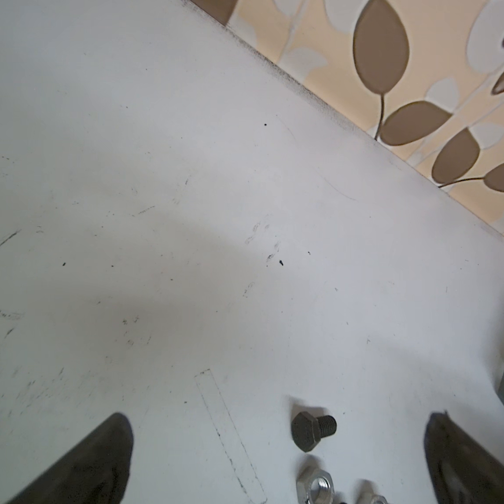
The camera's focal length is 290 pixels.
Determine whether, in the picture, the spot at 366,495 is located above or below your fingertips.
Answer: Below.
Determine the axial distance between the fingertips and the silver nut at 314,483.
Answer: ~0.059 metres.
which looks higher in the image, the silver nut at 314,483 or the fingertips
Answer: The fingertips.
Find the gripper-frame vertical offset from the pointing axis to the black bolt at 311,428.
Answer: 0.107 metres down.
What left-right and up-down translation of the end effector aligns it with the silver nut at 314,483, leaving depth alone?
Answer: 0.025 metres to the right, then 0.137 metres down.
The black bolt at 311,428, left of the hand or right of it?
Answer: Right.
